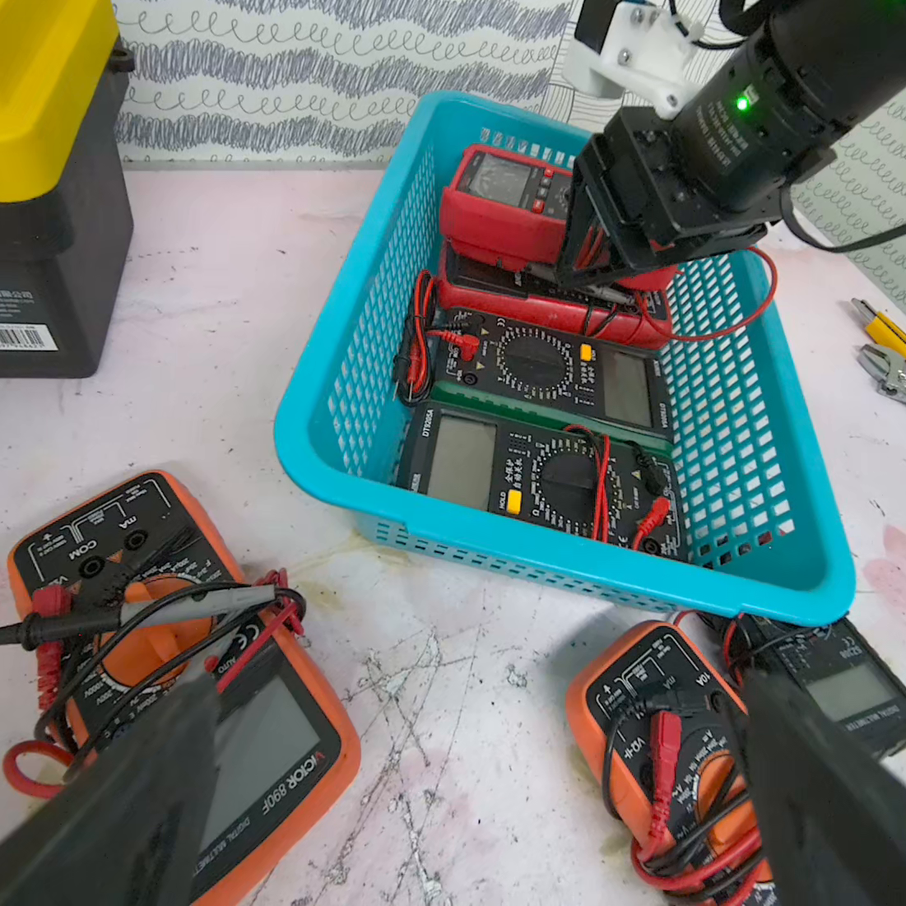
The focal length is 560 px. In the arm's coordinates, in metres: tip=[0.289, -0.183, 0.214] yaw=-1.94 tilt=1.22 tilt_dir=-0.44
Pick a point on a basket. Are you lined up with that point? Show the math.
Basket: pixel (768, 564)
Where the gripper would land if lowered vertically: (389, 850)
Gap right in the image ≈ 0.172 m
Gap up in the image ≈ 0.104 m
Image right, in the arm's axes = (cos(yaw), sin(yaw)) = (cos(-1.94), sin(-1.94)) = (-0.361, -0.933)
Image up, in the arm's axes = (-sin(yaw), cos(yaw)) = (0.933, -0.361)
Move = gap right × image right + gap up × image up = 0.172 × (-0.361, -0.933) + 0.104 × (0.933, -0.361) = (0.035, -0.198) m
Goal = tip + move = (0.289, -0.183) + (0.035, -0.198) = (0.324, -0.381) m
Distance to move = √(0.035² + (-0.198)²) = 0.201 m
Lined up (within 0.02 m)? 0.201 ≥ 0.02, so no
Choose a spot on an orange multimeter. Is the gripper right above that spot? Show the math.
Orange multimeter: pixel (138, 544)
Where the gripper would land if lowered vertically: (389, 850)
Gap right in the image ≈ -0.130 m
Gap up in the image ≈ 0.100 m
Image right, in the arm's axes = (cos(yaw), sin(yaw)) = (cos(-1.94), sin(-1.94)) = (-0.361, -0.933)
Image up, in the arm's axes = (-sin(yaw), cos(yaw)) = (0.933, -0.361)
Move = gap right × image right + gap up × image up = -0.130 × (-0.361, -0.933) + 0.100 × (0.933, -0.361) = (0.140, 0.085) m
Goal = tip + move = (0.289, -0.183) + (0.140, 0.085) = (0.429, -0.098) m
Distance to move = √(0.140² + 0.085²) = 0.164 m
Lined up (within 0.02 m)? 0.164 ≥ 0.02, so no
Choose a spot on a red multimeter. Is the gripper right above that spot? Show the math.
Red multimeter: pixel (505, 197)
Where the gripper would land if lowered vertically: (389, 850)
Gap right in the image ≈ 0.036 m
Gap up in the image ≈ 0.337 m
Image right, in the arm's axes = (cos(yaw), sin(yaw)) = (cos(-1.94), sin(-1.94)) = (-0.361, -0.933)
Image up, in the arm's axes = (-sin(yaw), cos(yaw)) = (0.933, -0.361)
Move = gap right × image right + gap up × image up = 0.036 × (-0.361, -0.933) + 0.337 × (0.933, -0.361) = (0.301, -0.155) m
Goal = tip + move = (0.289, -0.183) + (0.301, -0.155) = (0.590, -0.338) m
Distance to move = √(0.301² + (-0.155)²) = 0.339 m
Lined up (within 0.02 m)? 0.339 ≥ 0.02, so no
